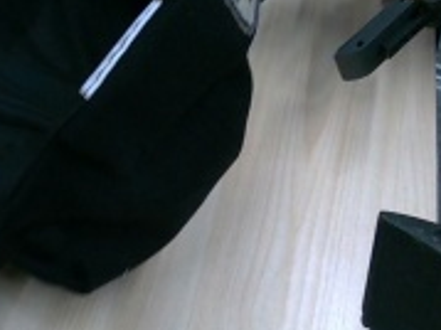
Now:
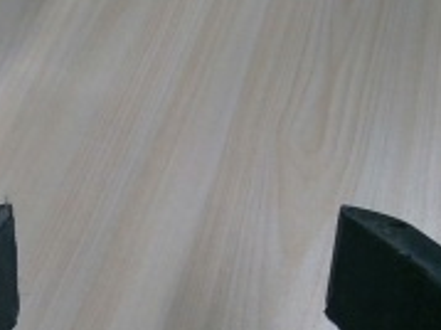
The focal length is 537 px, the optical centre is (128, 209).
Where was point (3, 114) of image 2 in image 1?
out of view
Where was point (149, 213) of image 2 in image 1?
out of view
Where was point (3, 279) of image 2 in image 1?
on the gripper
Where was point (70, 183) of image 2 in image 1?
out of view
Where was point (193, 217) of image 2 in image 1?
out of view
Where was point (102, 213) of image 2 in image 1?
out of view
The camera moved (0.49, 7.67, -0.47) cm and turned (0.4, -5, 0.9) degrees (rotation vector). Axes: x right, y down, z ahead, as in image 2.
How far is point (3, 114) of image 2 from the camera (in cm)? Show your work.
In image 1: out of view, so can't triangulate
Estimated depth ~ 23.9 cm
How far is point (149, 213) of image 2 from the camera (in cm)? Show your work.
In image 1: out of view, so can't triangulate
Estimated depth ~ 21.1 cm
